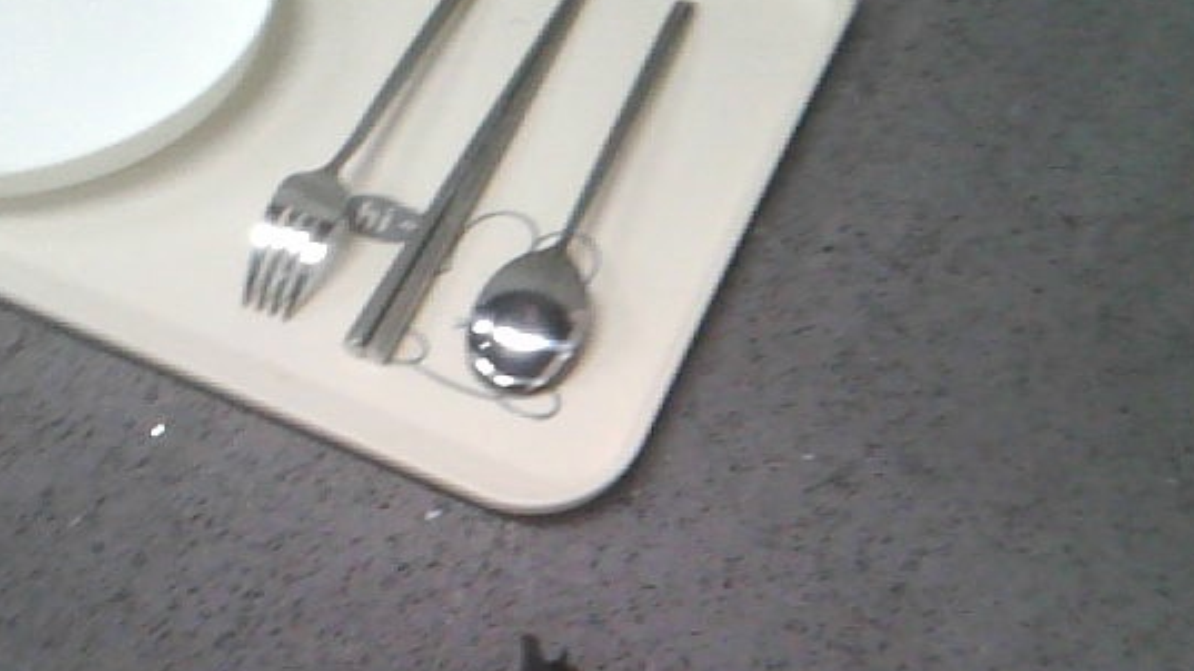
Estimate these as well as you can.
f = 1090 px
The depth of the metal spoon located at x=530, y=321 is 35 cm.
